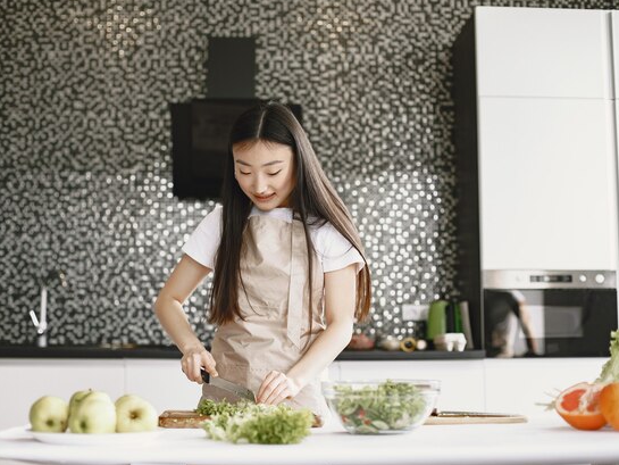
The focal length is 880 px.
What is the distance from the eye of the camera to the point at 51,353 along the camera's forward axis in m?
3.38

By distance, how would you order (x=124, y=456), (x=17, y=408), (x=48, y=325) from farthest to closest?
(x=48, y=325) > (x=17, y=408) > (x=124, y=456)

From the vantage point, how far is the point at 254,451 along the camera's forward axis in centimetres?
130

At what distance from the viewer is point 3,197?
400 cm

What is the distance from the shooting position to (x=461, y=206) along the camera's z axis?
4018 mm

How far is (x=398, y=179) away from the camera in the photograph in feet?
13.5

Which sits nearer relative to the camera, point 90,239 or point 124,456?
point 124,456

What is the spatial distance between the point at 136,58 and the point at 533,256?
2014 millimetres

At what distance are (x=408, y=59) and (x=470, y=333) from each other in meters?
1.34

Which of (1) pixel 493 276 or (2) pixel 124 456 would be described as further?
(1) pixel 493 276

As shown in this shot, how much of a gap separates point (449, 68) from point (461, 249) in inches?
34.3

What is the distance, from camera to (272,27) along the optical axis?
416 centimetres

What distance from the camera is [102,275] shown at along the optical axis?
13.1ft

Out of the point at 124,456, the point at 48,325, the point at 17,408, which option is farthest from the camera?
the point at 48,325

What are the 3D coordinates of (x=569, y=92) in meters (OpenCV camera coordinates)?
(1.10, -0.59, 3.72)

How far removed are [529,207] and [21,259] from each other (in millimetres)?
2260

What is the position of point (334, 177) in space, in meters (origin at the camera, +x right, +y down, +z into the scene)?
(0.12, -0.25, 4.10)

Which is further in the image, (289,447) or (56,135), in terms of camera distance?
(56,135)

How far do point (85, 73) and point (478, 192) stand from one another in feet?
6.18

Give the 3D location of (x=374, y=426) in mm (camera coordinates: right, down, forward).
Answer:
(111, 334, 1515)

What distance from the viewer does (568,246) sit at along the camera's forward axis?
3652 mm

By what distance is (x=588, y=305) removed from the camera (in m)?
3.66

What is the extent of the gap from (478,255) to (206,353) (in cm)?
202
